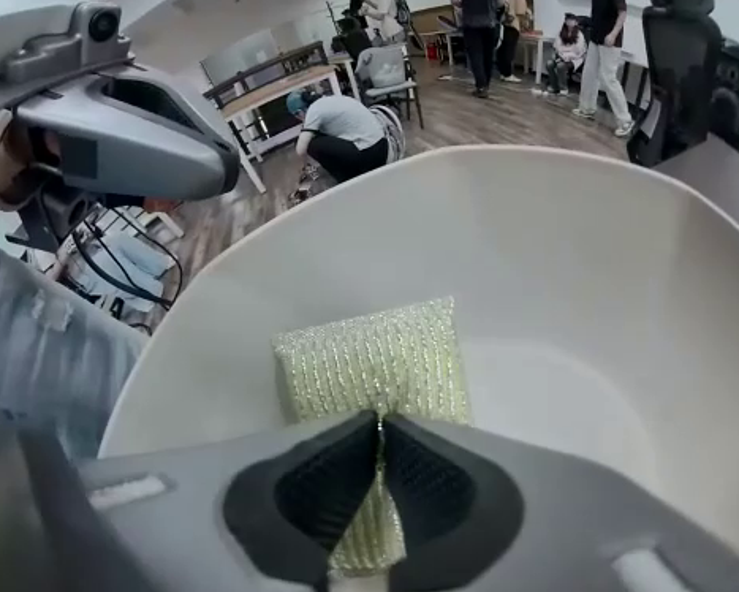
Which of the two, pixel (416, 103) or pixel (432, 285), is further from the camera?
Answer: Pixel (416, 103)
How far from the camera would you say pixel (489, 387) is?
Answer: Around 5.0 inches
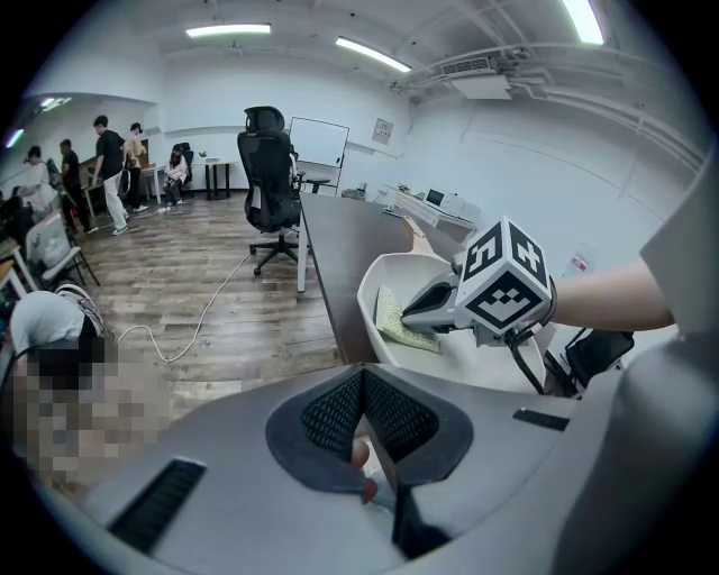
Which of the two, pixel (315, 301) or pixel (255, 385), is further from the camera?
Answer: Pixel (315, 301)
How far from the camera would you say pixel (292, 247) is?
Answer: Around 68.1 inches
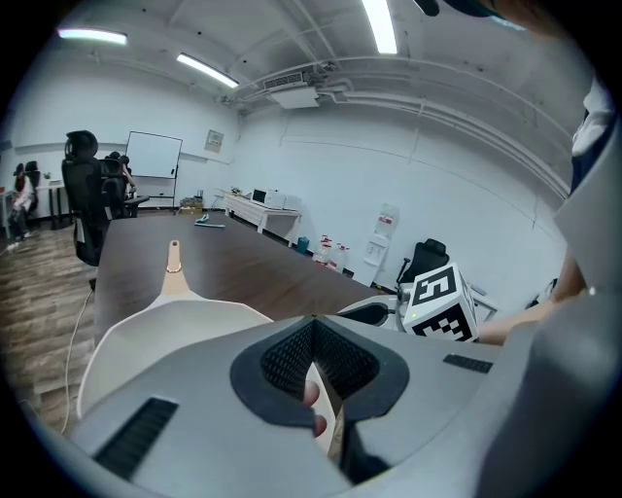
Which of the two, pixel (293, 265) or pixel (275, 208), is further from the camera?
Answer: Pixel (275, 208)
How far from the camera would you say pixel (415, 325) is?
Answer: Around 4.5 inches
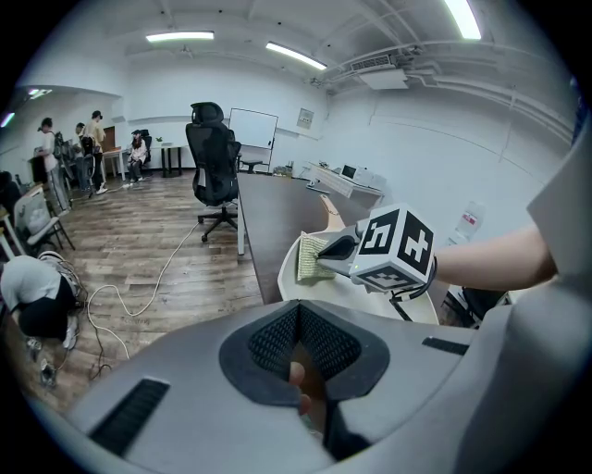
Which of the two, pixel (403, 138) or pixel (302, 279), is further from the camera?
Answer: Pixel (403, 138)
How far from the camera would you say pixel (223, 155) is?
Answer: Around 37.5 inches
